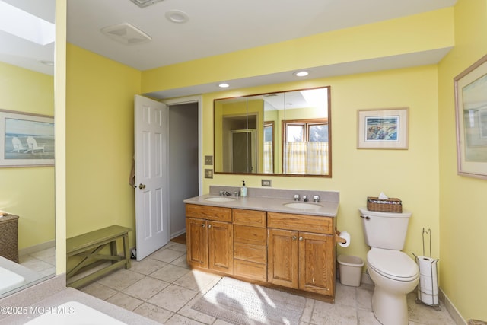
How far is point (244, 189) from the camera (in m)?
2.941
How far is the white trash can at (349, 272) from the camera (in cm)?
235.5
